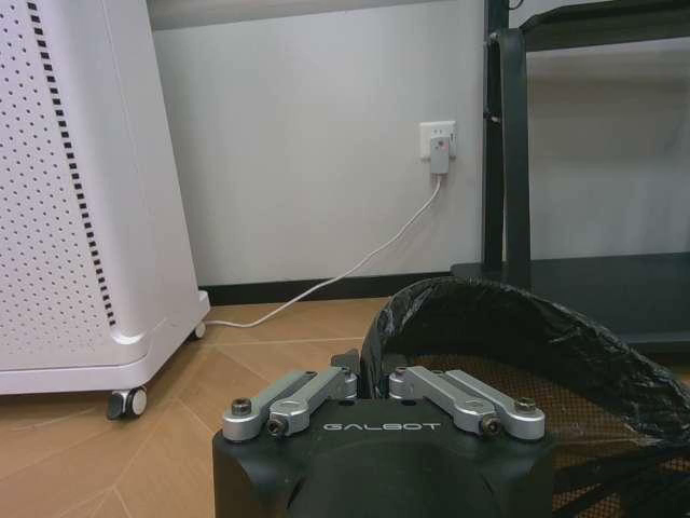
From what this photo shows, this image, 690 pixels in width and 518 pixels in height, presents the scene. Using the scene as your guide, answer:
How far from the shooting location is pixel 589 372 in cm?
27.3

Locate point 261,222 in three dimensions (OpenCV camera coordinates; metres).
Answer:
(-0.217, -0.103, 1.078)

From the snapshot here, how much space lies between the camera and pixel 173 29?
950 mm

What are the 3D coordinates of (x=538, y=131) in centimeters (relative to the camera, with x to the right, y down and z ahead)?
(44.7, -30.8, 98.4)

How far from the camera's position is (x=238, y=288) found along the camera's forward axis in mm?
1124

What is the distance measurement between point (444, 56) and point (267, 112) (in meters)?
0.422

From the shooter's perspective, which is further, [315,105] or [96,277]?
[315,105]

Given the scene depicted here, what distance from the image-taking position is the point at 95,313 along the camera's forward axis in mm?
627

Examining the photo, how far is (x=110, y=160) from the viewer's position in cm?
60.8

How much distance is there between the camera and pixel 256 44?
95.4 centimetres

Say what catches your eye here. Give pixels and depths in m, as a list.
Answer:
- trash bin (518,345): 0.285 m

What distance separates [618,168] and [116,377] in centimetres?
113.5

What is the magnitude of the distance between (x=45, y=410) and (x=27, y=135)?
0.463 metres

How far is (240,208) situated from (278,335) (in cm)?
34.3

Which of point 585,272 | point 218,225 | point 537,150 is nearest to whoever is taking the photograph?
point 585,272

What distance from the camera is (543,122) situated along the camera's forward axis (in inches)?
38.47

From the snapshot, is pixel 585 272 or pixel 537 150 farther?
pixel 537 150

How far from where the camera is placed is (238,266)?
3.660ft
